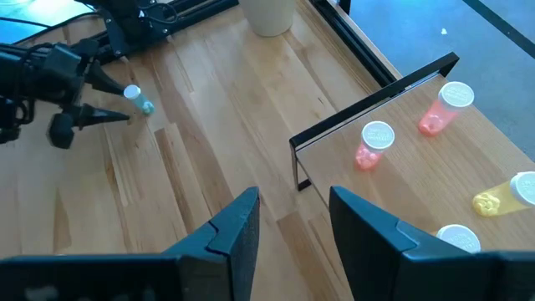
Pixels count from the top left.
If the gripper stays where it is, which is closer to its fingertips, the white cap near <456, 234> or the pink bottle near <456, 94>? Answer: white cap
For the white-capped yellow bottle near <510, 197> to reach the location of the pink bottle near <456, 94>, what distances along the camera's left/right, up/down and forward/back are needed? Measure in mm. Use signs: + is left and down and forward. Answer: 26, -86, 25
